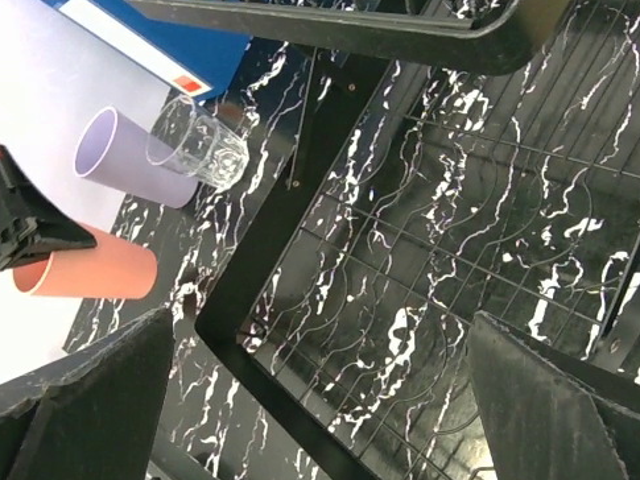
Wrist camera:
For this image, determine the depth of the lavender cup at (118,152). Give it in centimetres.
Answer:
56 cm
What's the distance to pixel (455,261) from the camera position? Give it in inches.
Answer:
15 in
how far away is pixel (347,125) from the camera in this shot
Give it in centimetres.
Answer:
46 cm
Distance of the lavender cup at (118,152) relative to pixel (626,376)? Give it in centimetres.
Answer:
51 cm
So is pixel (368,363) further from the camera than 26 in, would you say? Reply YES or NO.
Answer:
NO
